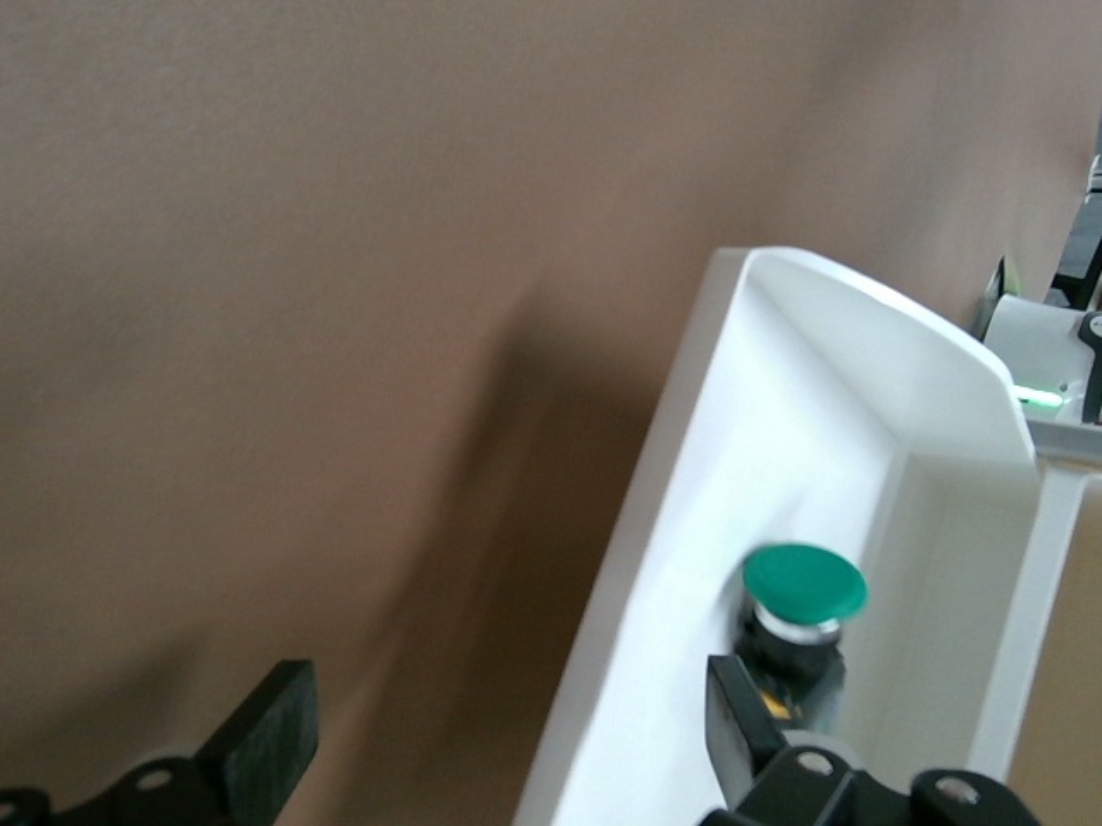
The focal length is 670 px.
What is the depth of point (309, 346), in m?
0.18
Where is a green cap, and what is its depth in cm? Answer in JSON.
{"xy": [801, 584], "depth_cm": 22.1}
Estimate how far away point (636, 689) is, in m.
0.20
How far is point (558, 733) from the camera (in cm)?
16.9
